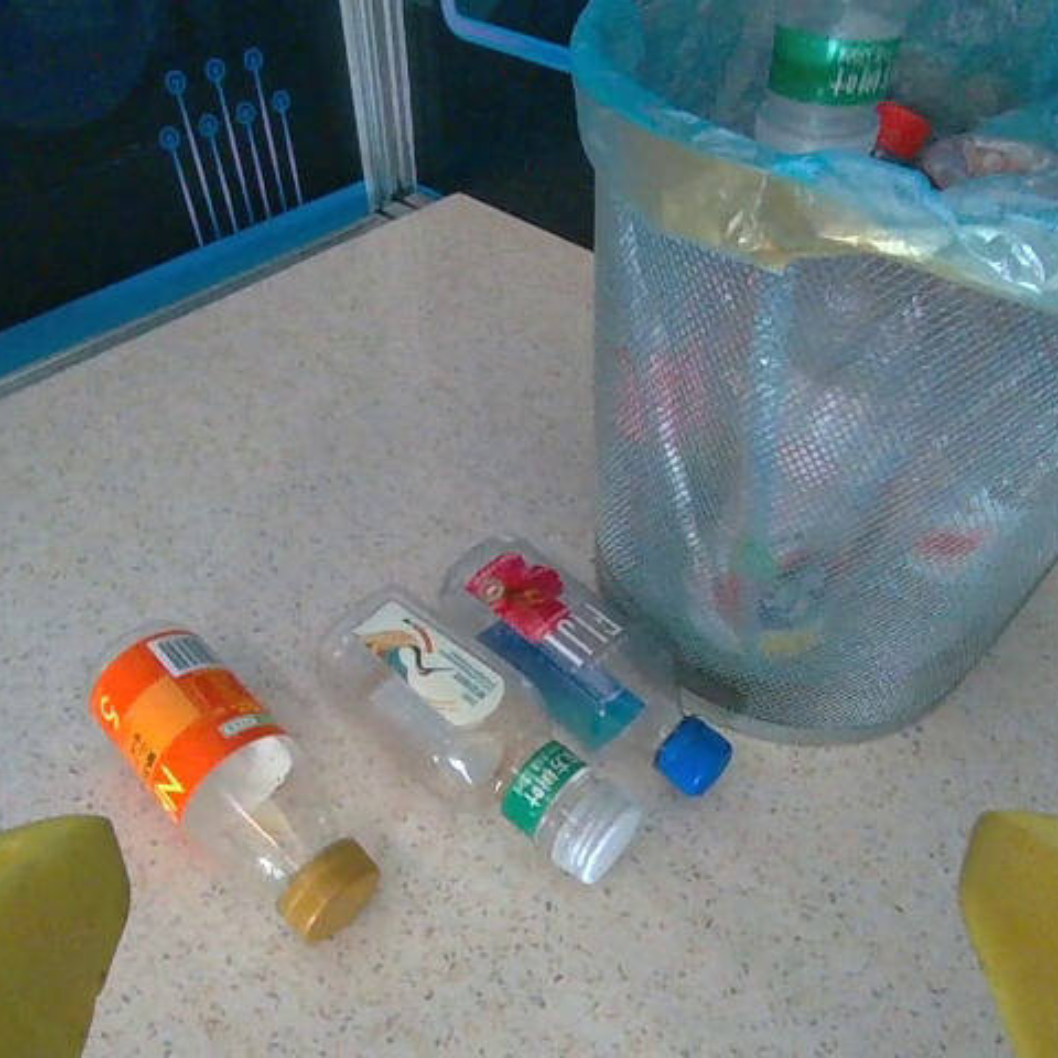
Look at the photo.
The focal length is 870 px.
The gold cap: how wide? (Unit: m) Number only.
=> 0.037
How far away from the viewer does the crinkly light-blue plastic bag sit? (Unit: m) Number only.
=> 0.201
